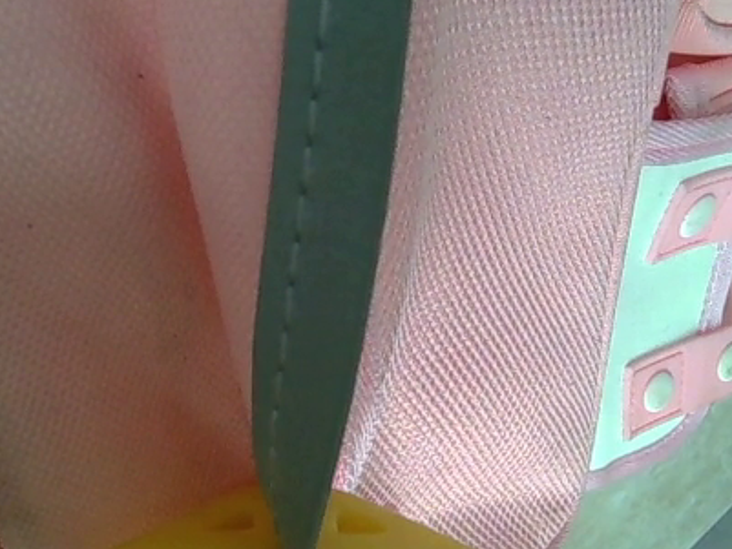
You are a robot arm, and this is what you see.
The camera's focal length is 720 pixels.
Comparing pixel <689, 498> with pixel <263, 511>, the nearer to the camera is pixel <263, 511>.
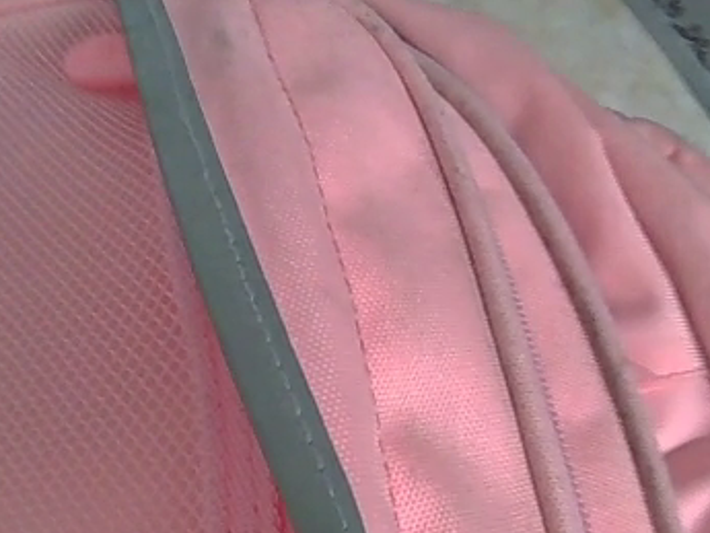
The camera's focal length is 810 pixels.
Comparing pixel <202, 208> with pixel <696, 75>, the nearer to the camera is pixel <202, 208>.
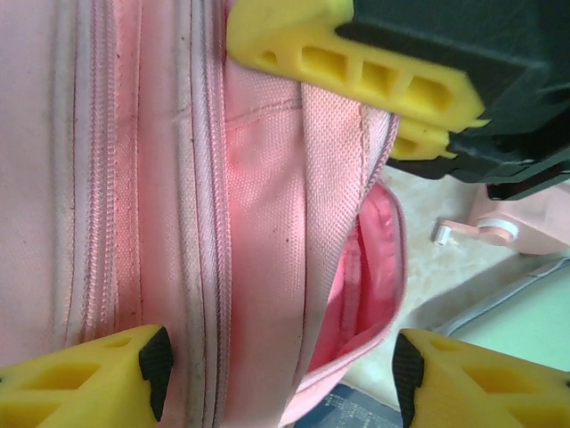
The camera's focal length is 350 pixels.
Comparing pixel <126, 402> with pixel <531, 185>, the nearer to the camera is pixel <126, 402>.
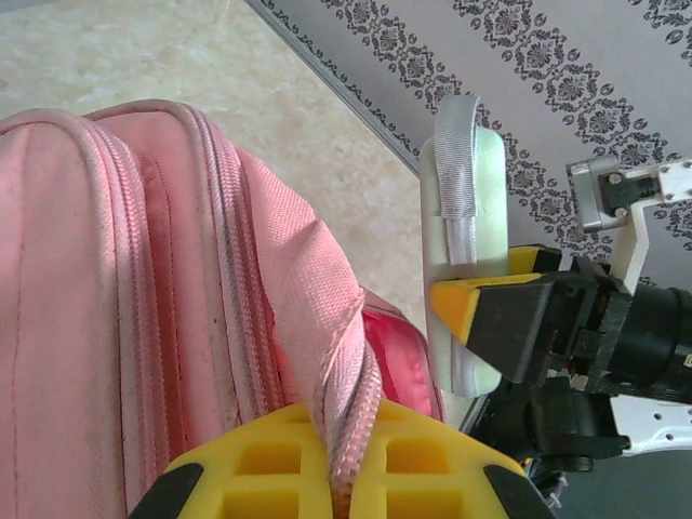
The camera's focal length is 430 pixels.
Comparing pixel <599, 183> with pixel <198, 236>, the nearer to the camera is pixel <198, 236>.
